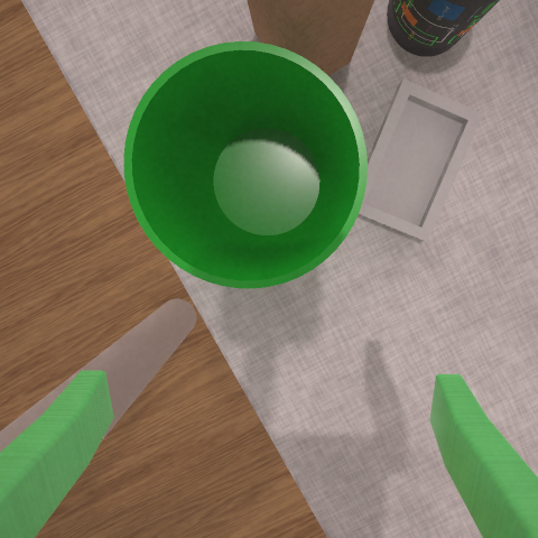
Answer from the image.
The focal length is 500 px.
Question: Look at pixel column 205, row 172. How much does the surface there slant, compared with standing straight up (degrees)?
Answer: 7°.

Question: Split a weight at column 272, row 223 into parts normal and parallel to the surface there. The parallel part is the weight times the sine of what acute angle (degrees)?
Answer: 0°.

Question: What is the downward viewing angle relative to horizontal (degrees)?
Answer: 82°.

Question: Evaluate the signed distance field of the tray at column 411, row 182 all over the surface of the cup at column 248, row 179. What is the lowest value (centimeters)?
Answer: 1.3 centimeters.

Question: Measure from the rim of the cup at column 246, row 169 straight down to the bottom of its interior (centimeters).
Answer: 11.3 centimeters.

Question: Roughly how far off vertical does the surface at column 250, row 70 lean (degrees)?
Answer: 1°.

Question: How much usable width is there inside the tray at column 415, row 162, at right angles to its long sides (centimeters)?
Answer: 3.4 centimeters.

